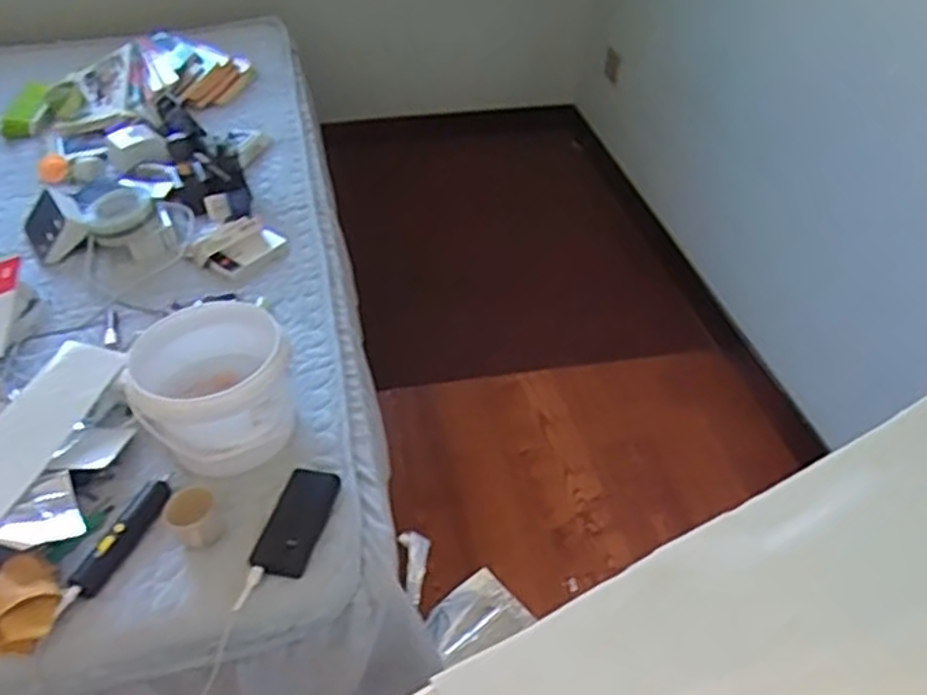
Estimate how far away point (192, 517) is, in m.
0.921
